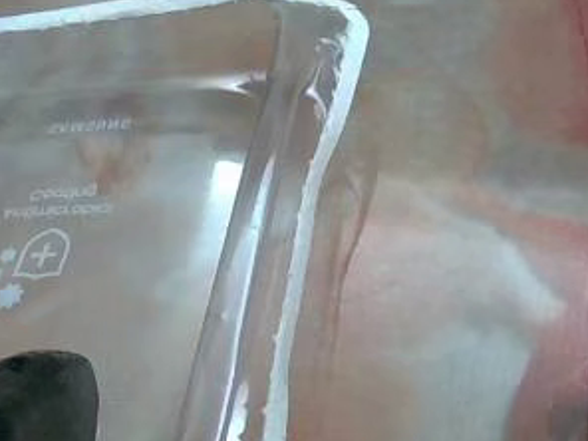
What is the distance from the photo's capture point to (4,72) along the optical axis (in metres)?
0.193

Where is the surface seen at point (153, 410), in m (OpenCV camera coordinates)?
(-0.022, 0.029, 0.122)

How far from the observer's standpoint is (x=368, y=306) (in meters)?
0.127

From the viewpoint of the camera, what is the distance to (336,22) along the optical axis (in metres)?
0.176

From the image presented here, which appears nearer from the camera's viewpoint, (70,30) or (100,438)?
(100,438)

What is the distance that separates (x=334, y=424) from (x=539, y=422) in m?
0.029

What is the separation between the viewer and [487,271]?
0.127 m

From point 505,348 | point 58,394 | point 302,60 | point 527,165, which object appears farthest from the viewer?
point 302,60

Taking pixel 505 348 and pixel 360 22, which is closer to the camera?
pixel 505 348

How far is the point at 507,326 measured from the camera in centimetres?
12.0

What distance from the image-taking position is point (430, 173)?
143mm

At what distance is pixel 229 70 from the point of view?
6.86 inches

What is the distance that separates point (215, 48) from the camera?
0.593 feet

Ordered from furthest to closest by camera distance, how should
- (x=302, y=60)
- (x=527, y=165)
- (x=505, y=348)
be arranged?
1. (x=302, y=60)
2. (x=527, y=165)
3. (x=505, y=348)

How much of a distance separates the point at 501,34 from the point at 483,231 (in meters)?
0.050

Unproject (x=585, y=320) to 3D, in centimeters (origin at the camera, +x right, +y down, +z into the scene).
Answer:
(4.3, 1.5, 11.8)

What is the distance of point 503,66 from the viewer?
0.157 m

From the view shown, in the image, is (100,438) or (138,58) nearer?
(100,438)

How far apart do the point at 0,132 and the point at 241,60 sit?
0.179ft

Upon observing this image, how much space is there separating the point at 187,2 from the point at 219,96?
1.48 inches

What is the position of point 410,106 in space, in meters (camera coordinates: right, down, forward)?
(0.022, -0.021, 0.155)

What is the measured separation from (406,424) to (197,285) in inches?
1.75

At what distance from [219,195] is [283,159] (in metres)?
0.014
